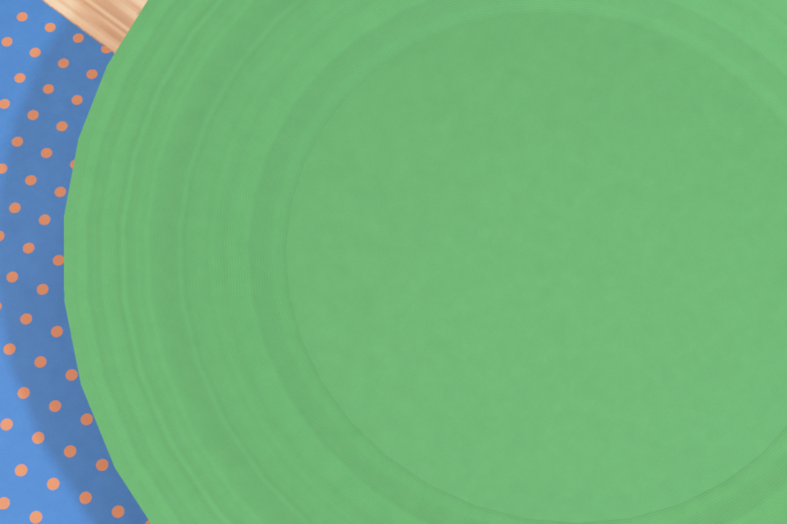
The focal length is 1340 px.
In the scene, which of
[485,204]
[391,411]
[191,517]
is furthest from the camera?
[485,204]

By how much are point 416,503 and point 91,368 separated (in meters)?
0.078

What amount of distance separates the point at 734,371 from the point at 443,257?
7.4 cm

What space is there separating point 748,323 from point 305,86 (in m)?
0.124

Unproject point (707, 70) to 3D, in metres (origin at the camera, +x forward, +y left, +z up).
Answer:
(0.346, -0.081, 0.050)

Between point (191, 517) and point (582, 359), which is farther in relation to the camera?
point (582, 359)

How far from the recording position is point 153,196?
0.317 meters

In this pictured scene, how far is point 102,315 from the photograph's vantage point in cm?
30.0

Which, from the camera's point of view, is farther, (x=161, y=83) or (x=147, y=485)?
(x=161, y=83)

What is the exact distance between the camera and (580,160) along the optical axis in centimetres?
33.6

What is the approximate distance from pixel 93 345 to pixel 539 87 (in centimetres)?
13.1

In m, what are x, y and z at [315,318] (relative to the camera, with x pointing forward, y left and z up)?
(0.319, 0.019, -0.014)

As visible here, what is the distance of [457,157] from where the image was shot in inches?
13.21

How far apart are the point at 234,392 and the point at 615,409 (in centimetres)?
8.8

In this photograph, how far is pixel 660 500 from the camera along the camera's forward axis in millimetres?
304

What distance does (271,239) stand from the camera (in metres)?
0.325

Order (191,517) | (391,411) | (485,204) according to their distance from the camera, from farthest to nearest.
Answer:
(485,204) > (391,411) > (191,517)

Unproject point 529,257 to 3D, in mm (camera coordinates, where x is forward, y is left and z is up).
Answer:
(326, -33, 1)

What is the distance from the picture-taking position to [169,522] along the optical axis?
0.281m

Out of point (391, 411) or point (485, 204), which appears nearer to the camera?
point (391, 411)

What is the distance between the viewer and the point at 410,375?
314 millimetres

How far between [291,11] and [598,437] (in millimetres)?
131

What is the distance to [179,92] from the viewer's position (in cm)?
32.7
